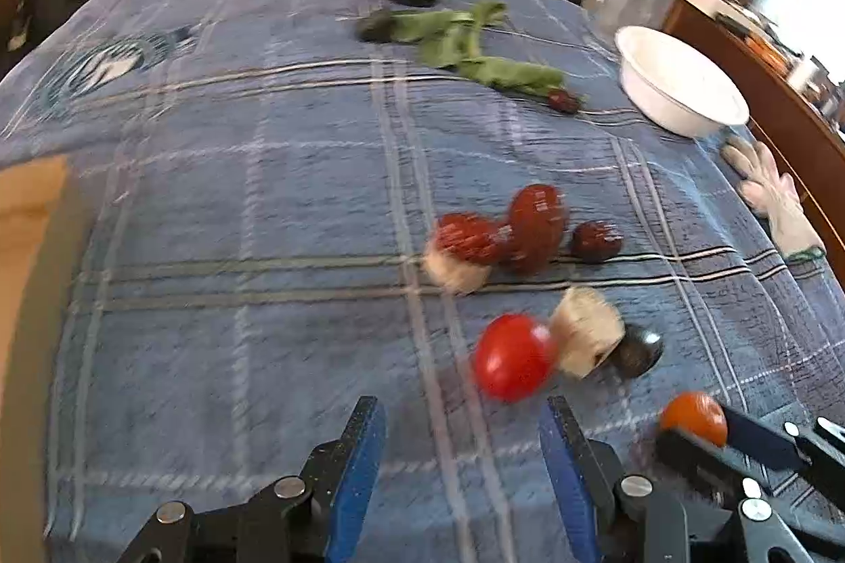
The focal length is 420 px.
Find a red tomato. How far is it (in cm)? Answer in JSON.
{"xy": [510, 357], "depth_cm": 14.2}
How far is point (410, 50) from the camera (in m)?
0.28
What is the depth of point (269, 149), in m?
0.19
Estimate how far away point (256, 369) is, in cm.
13.5
